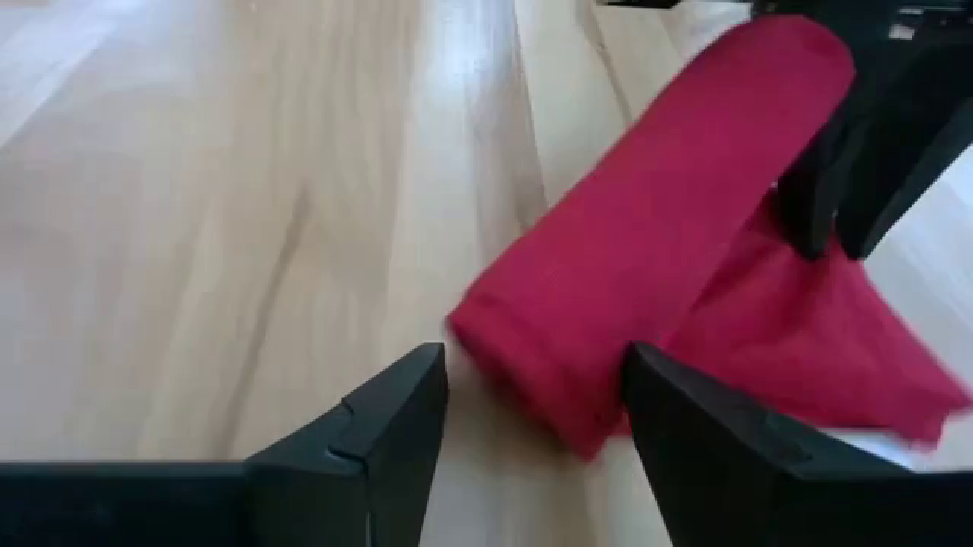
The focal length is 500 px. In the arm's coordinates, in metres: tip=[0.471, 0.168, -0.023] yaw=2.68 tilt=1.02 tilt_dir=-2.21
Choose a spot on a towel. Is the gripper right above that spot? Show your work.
Towel: at (657, 263)
Spot straight below the gripper: (536, 358)
Gap right in the image ≈ 0.025 m
Gap up in the image ≈ 0.021 m
Image right, in the arm's axes = (cos(yaw), sin(yaw)) = (cos(2.68), sin(2.68)) = (-0.895, 0.445)
Image up, in the arm's axes = (-sin(yaw), cos(yaw)) = (-0.445, -0.895)
Move = gap right × image right + gap up × image up = 0.025 × (-0.895, 0.445) + 0.021 × (-0.445, -0.895) = (-0.032, -0.008) m
Target = tip + move = (0.471, 0.168) + (-0.032, -0.008) = (0.439, 0.160) m
Distance to move = √((-0.032)² + (-0.008)²) = 0.033 m
Lined up (within 0.02 m)? 0.033 ≥ 0.02, so no
